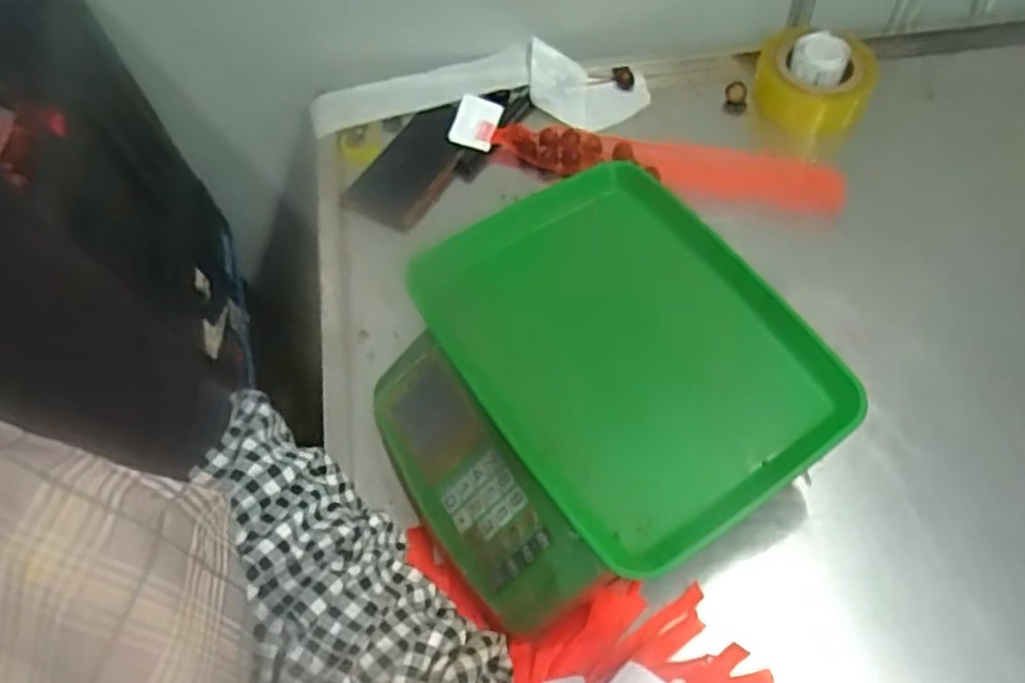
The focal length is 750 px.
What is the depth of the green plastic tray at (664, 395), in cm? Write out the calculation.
Edge pixels: (511, 204), (745, 516)
Physical size ≈ 29.1 cm
Size in pixels = √((745 − 511)² + (516 − 204)²) = 390 px
Depth = focal length × physical size ÷ size in pixels = 750 × 29.1 ÷ 390 = 56.0 cm
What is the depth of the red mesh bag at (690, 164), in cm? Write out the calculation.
Edge pixels: (491, 141), (844, 191)
Physical size ≈ 38.4 cm
Size in pixels = √((844 − 491)² + (191 − 141)²) = 357 px
Depth = focal length × physical size ÷ size in pixels = 750 × 38.4 ÷ 357 = 80.7 cm
